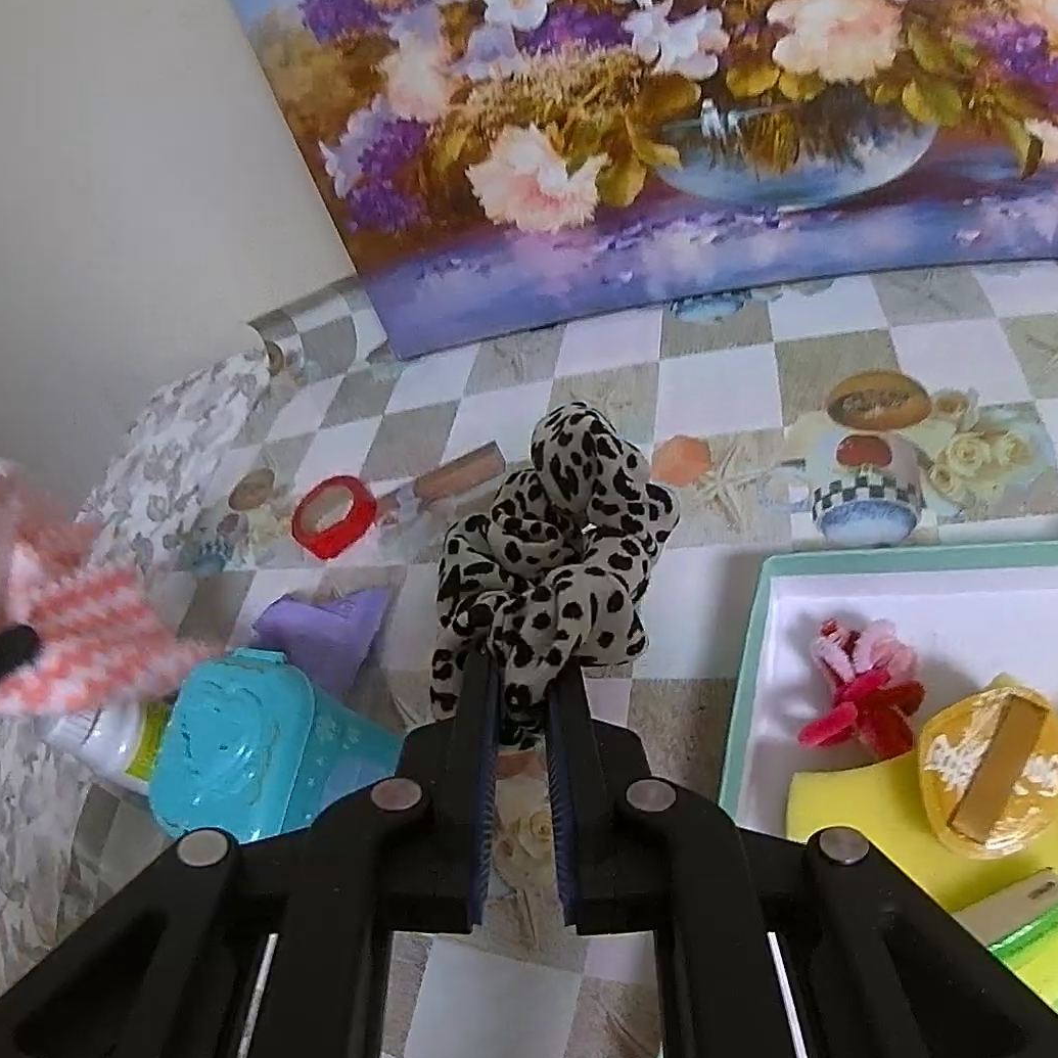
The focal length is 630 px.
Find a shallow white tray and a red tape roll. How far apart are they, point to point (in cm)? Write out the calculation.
Shallow white tray: at (778, 573), depth ~ 22.2 cm
Red tape roll: at (336, 513), depth ~ 37.8 cm
Difference in the image plane ~ 21.0 cm
Depth difference = 37.8 - 22.2 = 15.6 cm
Straight-line distance = sqrt(difference in the image plane**2 + depth difference**2) = sqrt(21.0**2 + 15.6**2) = 26.2 cm
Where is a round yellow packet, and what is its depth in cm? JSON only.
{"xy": [992, 773], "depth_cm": 12.4}
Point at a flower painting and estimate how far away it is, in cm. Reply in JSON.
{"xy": [708, 41], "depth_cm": 26.0}
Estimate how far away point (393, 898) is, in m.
0.066
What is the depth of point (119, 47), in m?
0.365
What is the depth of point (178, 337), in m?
0.667
